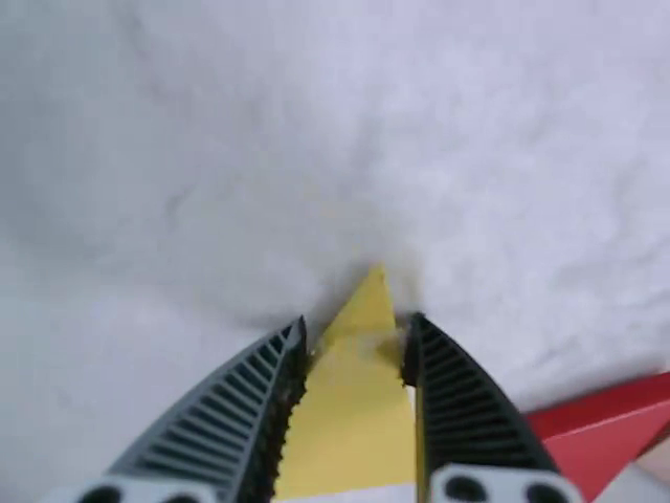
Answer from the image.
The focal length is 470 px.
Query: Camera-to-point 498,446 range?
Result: 3.3 inches
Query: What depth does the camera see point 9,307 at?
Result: 4.8 inches
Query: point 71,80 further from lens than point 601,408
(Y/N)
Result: N
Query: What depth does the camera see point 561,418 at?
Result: 5.1 inches
